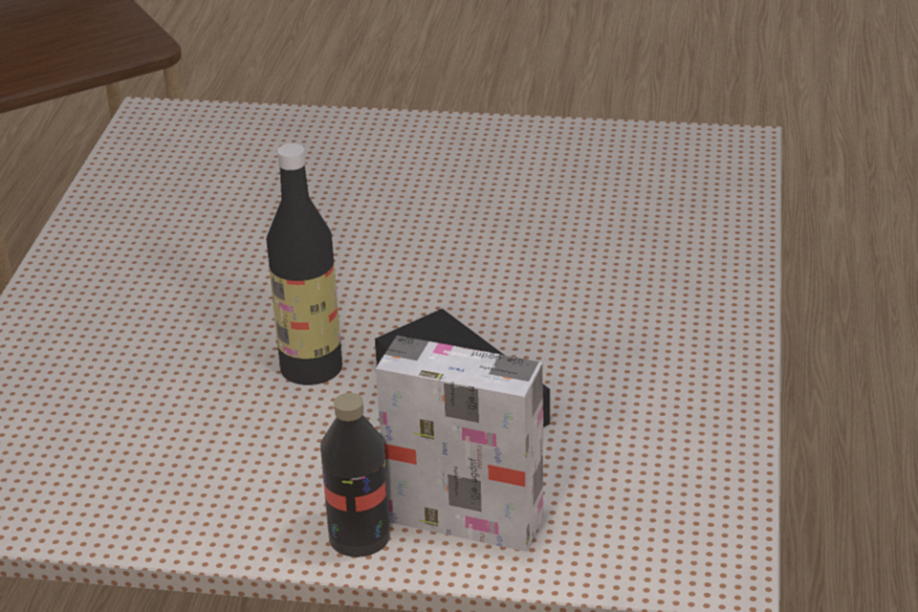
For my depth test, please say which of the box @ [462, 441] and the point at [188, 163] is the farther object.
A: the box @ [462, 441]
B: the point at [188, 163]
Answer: B: the point at [188, 163]
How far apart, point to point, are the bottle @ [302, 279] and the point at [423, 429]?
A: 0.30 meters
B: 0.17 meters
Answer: A: 0.30 meters
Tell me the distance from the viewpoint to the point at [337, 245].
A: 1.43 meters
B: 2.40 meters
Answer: B: 2.40 meters
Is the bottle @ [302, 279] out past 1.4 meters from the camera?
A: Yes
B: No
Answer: A: Yes
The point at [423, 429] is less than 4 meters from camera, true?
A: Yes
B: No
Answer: A: Yes
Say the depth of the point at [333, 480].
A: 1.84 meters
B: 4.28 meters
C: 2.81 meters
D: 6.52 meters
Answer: A: 1.84 meters
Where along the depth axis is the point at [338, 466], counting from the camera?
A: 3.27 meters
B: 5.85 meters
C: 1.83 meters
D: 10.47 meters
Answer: C: 1.83 meters
